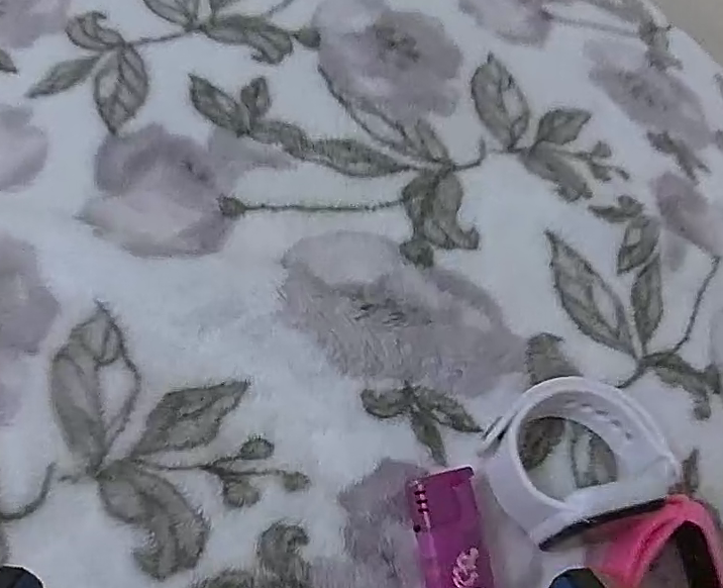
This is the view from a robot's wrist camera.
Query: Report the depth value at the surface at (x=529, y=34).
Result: roughly 27.6 centimetres
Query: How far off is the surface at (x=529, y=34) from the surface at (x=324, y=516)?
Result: roughly 23.8 centimetres
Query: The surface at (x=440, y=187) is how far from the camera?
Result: roughly 22.0 centimetres
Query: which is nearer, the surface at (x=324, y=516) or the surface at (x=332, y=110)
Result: the surface at (x=324, y=516)
